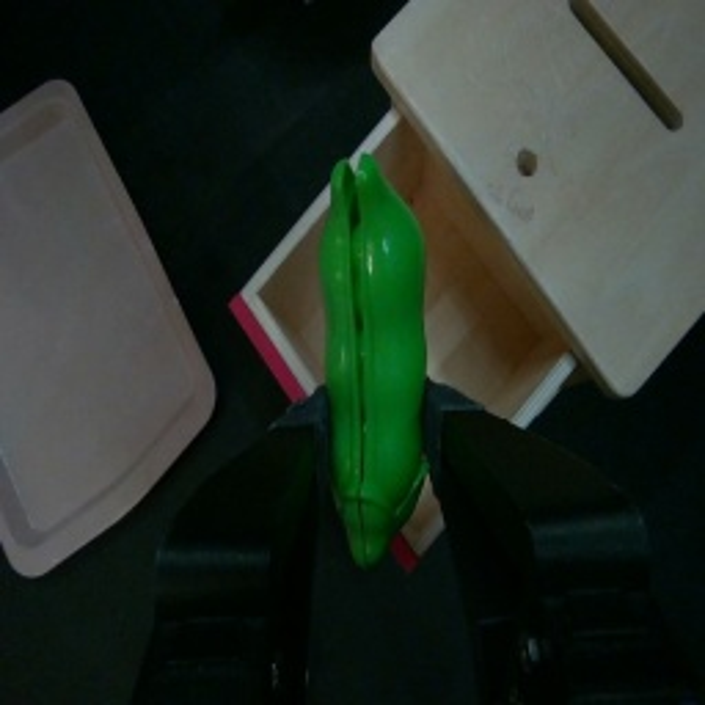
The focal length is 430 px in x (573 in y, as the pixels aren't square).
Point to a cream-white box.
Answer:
[565,152]

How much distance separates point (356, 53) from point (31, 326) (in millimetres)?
256

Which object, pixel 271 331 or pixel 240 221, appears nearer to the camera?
pixel 271 331

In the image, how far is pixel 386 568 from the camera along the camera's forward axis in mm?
247

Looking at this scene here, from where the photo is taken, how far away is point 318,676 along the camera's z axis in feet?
0.785

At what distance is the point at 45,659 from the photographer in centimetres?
25.2

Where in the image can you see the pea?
(367, 345)

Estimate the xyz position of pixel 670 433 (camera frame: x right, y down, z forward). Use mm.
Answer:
(182, 36, 247)

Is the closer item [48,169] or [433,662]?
[433,662]

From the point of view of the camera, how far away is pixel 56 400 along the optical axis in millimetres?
271

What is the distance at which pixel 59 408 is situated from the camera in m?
0.270

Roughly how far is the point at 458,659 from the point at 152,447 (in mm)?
201

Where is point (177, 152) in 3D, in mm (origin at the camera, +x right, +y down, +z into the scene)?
(-121, -101, 295)

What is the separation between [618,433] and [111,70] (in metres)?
0.382

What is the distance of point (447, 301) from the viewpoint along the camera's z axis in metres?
0.255

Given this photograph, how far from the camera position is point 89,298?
281 millimetres

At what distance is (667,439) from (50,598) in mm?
370

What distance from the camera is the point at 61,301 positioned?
28.1 cm

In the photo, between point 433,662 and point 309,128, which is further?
point 309,128
